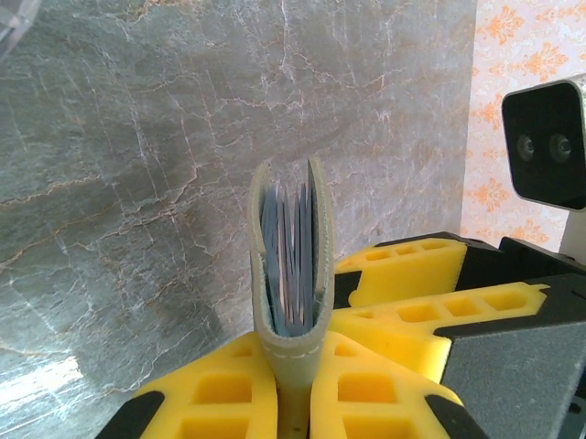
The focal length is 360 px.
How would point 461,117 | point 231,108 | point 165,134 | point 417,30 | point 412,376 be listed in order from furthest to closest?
point 461,117 > point 417,30 > point 231,108 > point 165,134 > point 412,376

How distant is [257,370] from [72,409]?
9.3 centimetres

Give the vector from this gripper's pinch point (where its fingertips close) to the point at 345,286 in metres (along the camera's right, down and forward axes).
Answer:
(0.022, -0.008, 0.051)

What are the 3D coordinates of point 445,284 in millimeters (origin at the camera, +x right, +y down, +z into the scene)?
(64, 26, 147)

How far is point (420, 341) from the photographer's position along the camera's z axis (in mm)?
88

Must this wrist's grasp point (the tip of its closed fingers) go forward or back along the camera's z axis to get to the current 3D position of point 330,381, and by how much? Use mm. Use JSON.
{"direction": "back", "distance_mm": 26}

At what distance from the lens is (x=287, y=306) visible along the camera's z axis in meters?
0.075

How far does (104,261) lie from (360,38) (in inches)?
9.23

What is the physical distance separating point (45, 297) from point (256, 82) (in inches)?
5.17

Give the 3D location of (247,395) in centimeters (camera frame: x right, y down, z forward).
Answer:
(-0.8, 3.4, 7.0)

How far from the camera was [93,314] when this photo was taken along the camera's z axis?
0.126 m

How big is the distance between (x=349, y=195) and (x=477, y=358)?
0.194 metres

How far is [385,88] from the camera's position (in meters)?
0.310

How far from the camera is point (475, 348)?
0.085 m

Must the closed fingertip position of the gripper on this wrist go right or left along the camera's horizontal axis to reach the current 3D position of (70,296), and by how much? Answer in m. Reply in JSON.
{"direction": "left", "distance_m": 0.074}

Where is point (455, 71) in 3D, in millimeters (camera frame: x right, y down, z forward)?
(230, -205, 493)

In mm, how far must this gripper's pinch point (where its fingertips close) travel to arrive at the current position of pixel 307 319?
25

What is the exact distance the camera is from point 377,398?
0.069 meters

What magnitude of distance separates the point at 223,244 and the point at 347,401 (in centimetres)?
11.4

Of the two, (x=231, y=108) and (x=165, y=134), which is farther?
(x=231, y=108)

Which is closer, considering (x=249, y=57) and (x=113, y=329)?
(x=113, y=329)

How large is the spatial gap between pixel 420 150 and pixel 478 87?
0.322 meters

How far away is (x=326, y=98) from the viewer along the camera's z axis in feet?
0.770

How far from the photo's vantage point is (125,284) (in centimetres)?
13.5

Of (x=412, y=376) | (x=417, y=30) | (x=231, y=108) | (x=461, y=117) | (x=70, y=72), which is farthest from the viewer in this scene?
(x=461, y=117)

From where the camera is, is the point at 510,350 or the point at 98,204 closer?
the point at 510,350

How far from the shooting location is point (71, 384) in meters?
0.122
